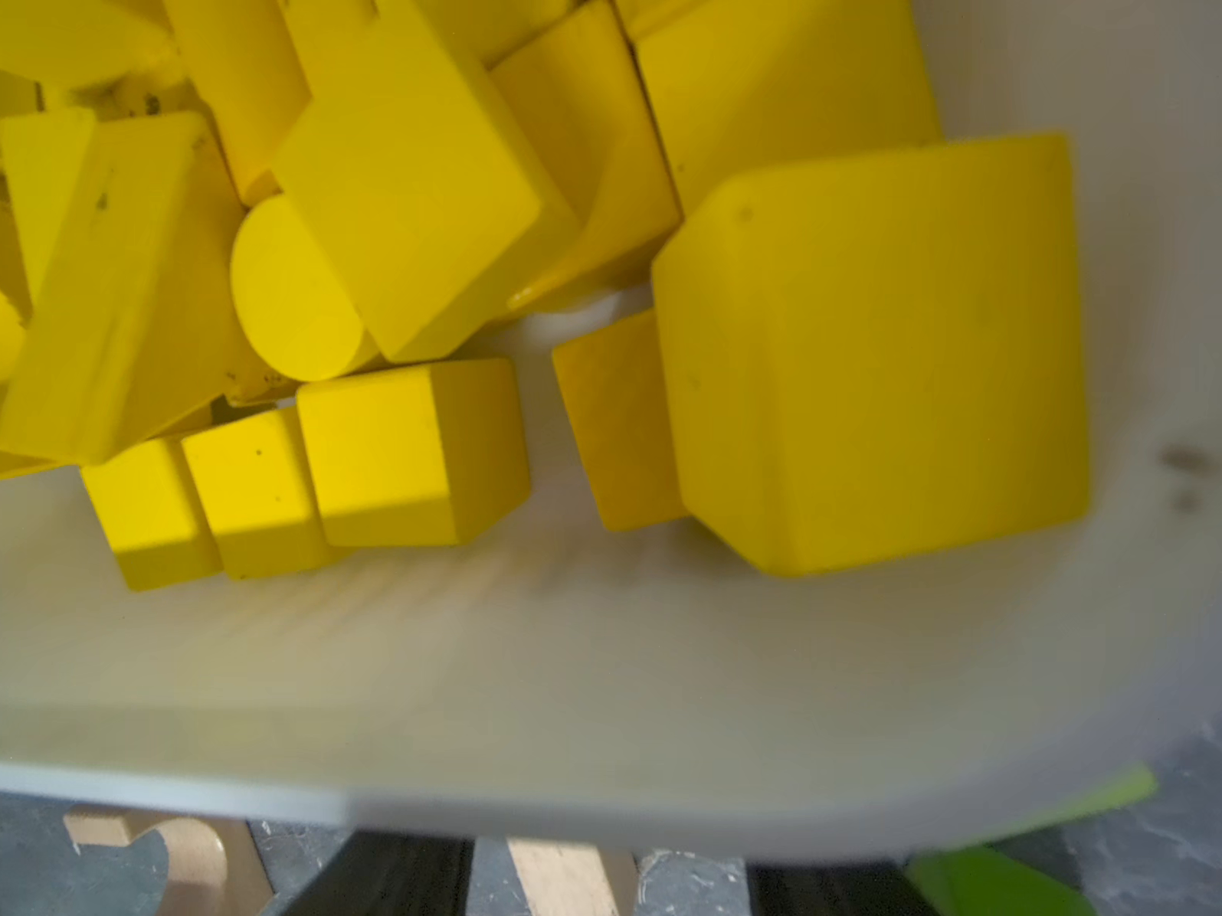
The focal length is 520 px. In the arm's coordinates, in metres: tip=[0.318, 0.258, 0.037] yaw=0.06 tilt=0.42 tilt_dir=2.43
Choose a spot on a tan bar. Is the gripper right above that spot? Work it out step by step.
Tan bar: at (556, 875)
Where the gripper would land: (605, 738)
Offset right in the picture ≈ -0.017 m
Offset up in the picture ≈ -0.051 m
Picture right, in the arm's axes = (cos(yaw), sin(yaw)) = (cos(0.06), sin(0.06)) = (0.998, 0.060)
Picture up, in the arm's axes = (-sin(yaw), cos(yaw)) = (-0.060, 0.998)
Move = offset right × picture right + offset up × picture up = -0.017 × (0.998, 0.060) + (-0.051) × (-0.060, 0.998) = (-0.014, -0.052) m
Target = tip + move = (0.318, 0.258) + (-0.014, -0.052) = (0.304, 0.206) m
Length of the move = √((-0.014)² + (-0.052)²) = 0.054 m
Lined up (within 0.02 m)? 0.054 ≥ 0.02, so no
